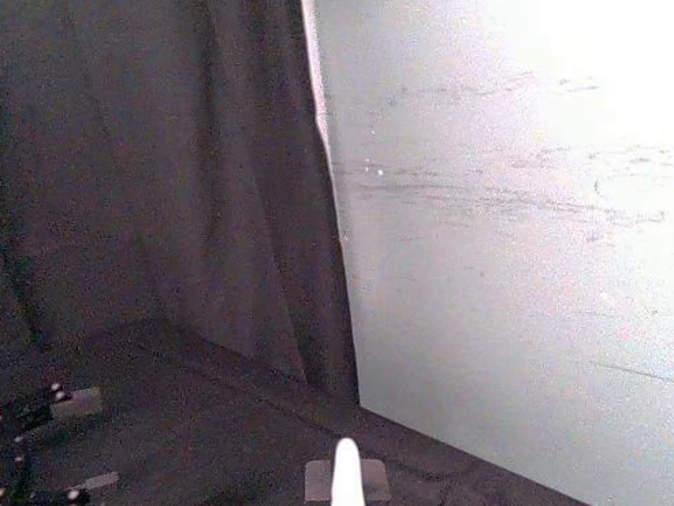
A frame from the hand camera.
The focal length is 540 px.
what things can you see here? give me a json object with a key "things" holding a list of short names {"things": ["dark cloth hanging", "scuffed pale panel", "dark cloth-covered surface", "white rounded tip", "black parts at the left edge"]}
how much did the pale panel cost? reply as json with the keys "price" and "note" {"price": null, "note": "can't tell the price from a photo"}
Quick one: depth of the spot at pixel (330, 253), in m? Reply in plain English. Roughly 0.887 m.
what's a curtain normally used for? it's normally used to block light or screen off a space.
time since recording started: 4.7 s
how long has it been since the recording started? it's been 4.7 s since the recording started.
